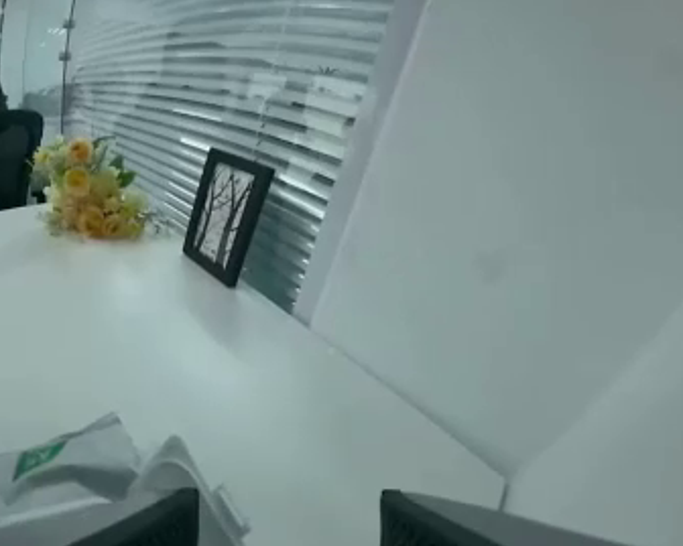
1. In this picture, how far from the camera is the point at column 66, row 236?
37.9 centimeters.
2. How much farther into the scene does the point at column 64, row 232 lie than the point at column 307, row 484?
18.7 centimeters.
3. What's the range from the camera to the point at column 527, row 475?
25.9 centimeters.
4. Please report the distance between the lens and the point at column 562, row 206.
24.2 centimeters.
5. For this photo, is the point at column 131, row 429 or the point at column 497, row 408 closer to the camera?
The point at column 131, row 429.
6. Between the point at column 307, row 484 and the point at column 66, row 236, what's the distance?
50.6 centimeters.
